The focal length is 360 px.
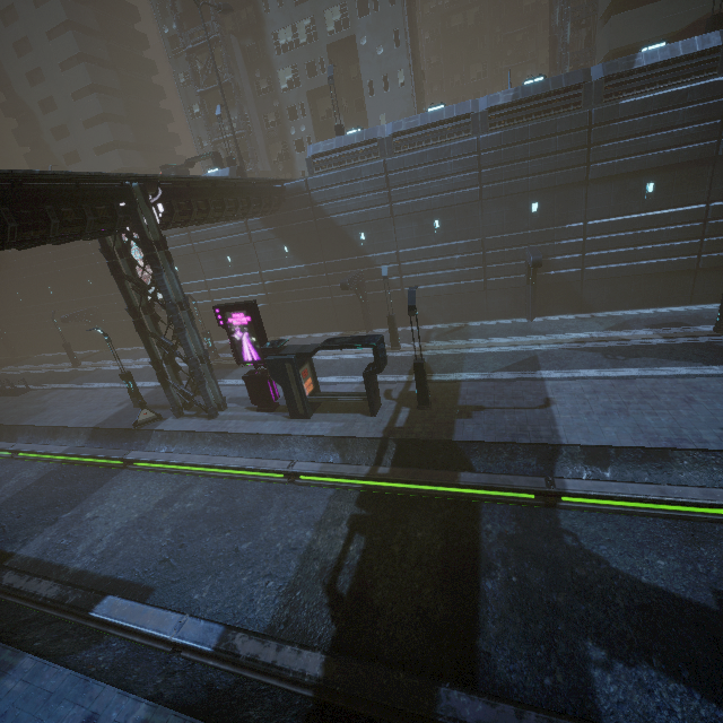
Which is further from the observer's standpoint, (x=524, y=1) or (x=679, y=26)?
(x=524, y=1)

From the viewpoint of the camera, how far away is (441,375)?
65.7 feet

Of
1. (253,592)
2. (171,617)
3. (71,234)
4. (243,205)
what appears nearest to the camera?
(171,617)

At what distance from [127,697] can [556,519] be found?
12.4m

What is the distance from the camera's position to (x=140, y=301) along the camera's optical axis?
18.2 meters

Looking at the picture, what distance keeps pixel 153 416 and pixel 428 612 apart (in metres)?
18.6

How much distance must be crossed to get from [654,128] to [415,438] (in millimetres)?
21439

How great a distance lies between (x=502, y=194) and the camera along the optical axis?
75.7ft

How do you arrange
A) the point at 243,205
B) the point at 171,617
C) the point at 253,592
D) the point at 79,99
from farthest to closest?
the point at 79,99, the point at 243,205, the point at 253,592, the point at 171,617

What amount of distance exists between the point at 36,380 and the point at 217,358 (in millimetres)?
19508

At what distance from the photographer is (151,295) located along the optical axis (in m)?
17.9

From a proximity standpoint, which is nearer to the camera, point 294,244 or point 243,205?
point 243,205

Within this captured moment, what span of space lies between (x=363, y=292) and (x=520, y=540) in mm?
20419

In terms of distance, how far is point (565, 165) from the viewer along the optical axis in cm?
2147

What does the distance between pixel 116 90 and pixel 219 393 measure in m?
50.6

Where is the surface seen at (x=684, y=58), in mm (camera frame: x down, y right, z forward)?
(-15562, 16547, 18547)

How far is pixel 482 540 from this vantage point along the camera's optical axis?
37.6ft

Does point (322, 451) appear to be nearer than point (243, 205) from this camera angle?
Yes

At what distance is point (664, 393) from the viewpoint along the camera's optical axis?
14.9 meters

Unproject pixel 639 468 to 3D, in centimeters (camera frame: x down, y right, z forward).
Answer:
(365, 952, 1236)

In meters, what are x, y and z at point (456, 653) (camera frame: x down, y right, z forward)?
(7.10, 2.32, 8.79)

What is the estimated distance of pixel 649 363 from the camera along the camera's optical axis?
56.7 feet

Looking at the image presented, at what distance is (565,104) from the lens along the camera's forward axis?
20703mm
